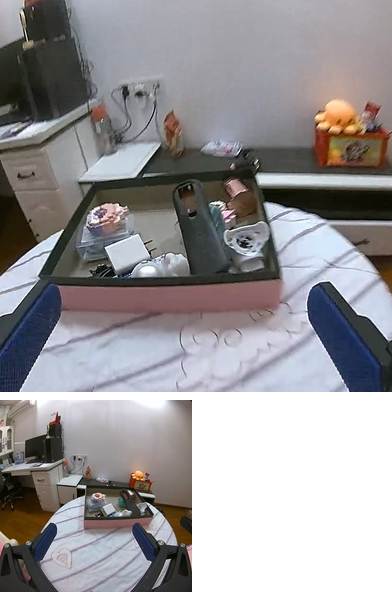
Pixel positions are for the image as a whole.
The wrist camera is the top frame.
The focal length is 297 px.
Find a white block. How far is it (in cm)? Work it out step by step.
Pixel: (127, 253)
Edges: (109, 262), (145, 247)
Span in the image = √((145 - 109)² + (262 - 247)²) = 39 px
Actual span ≈ 5.0 cm
Distance from the camera = focal length · actual span / span in the image = 297 · 5.0 / 39 = 38.1 cm
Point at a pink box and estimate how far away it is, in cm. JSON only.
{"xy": [169, 299], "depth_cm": 31.3}
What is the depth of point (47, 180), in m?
1.197
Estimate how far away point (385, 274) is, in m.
1.084
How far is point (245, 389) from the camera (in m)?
0.231
